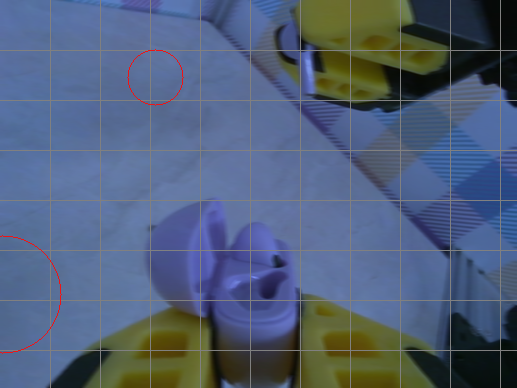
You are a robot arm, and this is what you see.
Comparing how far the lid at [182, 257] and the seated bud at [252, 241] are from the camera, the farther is the seated bud.
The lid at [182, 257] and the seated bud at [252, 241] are 3 cm apart.
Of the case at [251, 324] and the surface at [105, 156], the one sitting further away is the surface at [105, 156].
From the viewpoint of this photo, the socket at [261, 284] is 8 cm away.
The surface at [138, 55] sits 47 cm from the camera.
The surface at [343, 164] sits 61 cm from the camera.
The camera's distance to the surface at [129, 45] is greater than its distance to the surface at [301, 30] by 36 cm.
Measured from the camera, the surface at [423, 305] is 46 cm away.
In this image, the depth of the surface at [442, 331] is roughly 44 cm.
